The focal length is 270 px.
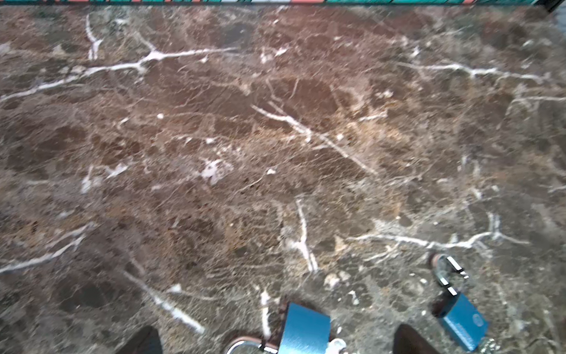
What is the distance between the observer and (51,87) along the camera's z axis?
0.928 feet

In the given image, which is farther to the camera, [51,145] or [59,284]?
[51,145]

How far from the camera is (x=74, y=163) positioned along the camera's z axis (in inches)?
10.04

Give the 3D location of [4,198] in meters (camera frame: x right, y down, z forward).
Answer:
(-0.249, 0.018, 0.229)

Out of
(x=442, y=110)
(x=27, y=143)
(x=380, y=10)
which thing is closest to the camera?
(x=27, y=143)

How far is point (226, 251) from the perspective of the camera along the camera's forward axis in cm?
25.1

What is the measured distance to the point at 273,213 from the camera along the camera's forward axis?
0.28 metres

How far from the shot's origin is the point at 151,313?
218 mm

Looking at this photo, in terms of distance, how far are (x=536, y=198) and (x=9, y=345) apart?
1.858ft

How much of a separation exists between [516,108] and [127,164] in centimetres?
54.4

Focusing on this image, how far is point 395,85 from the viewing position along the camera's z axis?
15.50 inches

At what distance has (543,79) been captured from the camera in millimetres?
471

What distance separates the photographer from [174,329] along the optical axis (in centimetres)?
21.6

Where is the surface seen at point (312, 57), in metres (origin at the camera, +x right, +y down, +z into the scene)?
(0.041, -0.156, 0.383)

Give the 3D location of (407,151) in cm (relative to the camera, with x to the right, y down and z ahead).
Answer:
(15.8, -2.9, 34.7)

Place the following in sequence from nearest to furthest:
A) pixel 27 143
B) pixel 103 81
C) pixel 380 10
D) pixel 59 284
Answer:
pixel 59 284 < pixel 27 143 < pixel 103 81 < pixel 380 10

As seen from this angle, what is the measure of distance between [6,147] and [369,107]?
1.320 ft

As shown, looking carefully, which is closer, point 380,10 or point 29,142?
point 29,142

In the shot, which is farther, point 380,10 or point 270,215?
point 380,10

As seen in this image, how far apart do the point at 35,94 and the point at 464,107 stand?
54.0cm

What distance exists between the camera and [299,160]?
30.9 centimetres

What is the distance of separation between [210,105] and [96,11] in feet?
0.63

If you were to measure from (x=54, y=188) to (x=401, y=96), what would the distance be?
42.1 centimetres
